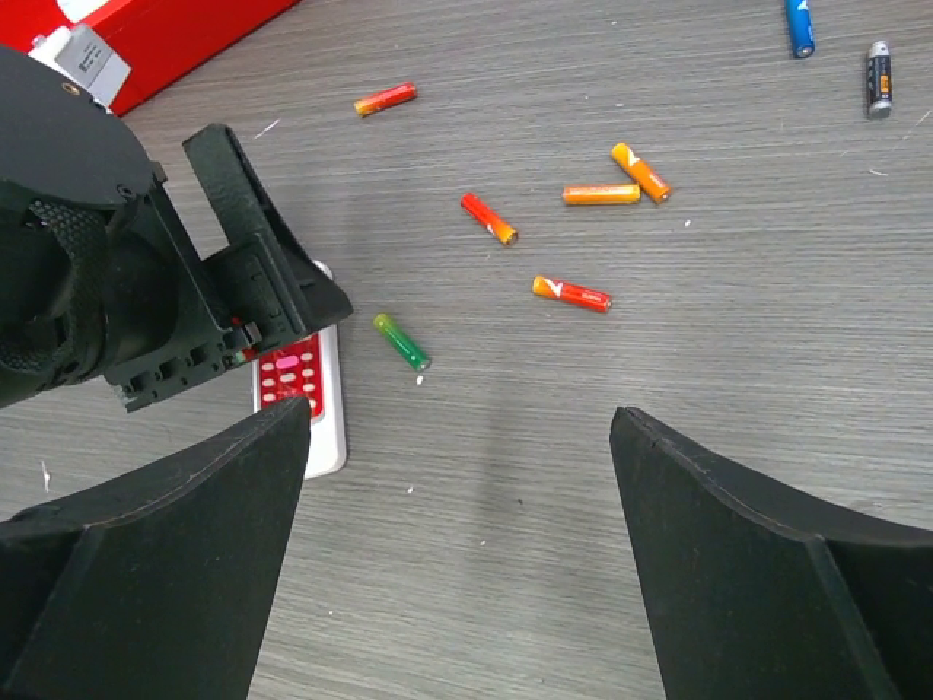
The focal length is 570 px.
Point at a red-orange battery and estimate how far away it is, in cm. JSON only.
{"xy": [548, 288], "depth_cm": 31.3}
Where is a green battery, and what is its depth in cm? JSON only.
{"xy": [384, 321], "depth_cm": 33.6}
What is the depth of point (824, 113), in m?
0.307
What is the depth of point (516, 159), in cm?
35.4
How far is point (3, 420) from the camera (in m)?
0.415
